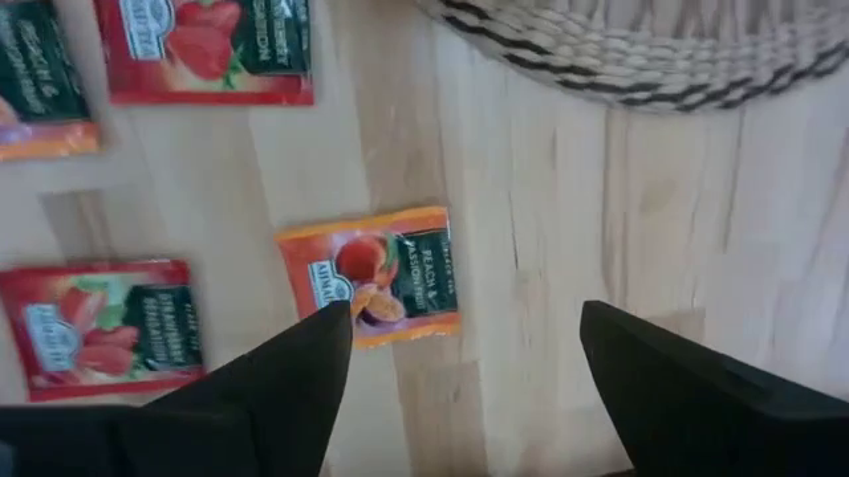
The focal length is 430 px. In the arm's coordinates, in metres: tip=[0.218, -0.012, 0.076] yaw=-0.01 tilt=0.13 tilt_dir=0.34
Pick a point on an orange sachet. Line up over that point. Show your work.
Orange sachet: at (386, 270)
Where the gripper would land: (424, 219)
Error right in the image: about -0.018 m
Error up in the image: about -0.023 m
Image right, in the arm's axes = (cos(yaw), sin(yaw)) = (cos(-0.01), sin(-0.01)) = (1.000, -0.010)
Image up, in the arm's axes = (-sin(yaw), cos(yaw)) = (0.010, 1.000)
Move = error right * image right + error up * image up = -0.018 * (1.000, -0.010) + (-0.023) * (0.010, 1.000) = (-0.018, -0.023) m
Target = tip + move = (0.218, -0.012) + (-0.018, -0.023) = (0.200, -0.035) m
Distance to move = sqrt((-0.018)^2 + (-0.023)^2) = 0.029 m
Lined up already (within 0.02 m)? 0.029 >= 0.02, so no
